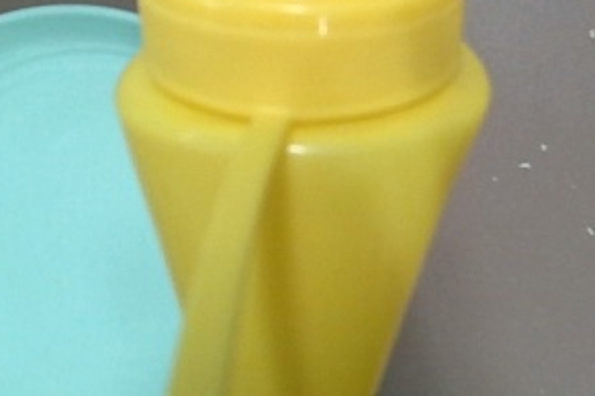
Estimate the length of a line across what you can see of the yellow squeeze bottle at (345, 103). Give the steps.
Actual size ≈ 4.0 cm
Edges: (137, 165), (480, 64)
Size in the image = √((480 - 137)² + (165 - 64)²) = 358 px
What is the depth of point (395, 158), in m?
0.077
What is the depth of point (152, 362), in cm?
30.3
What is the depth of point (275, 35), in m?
0.074
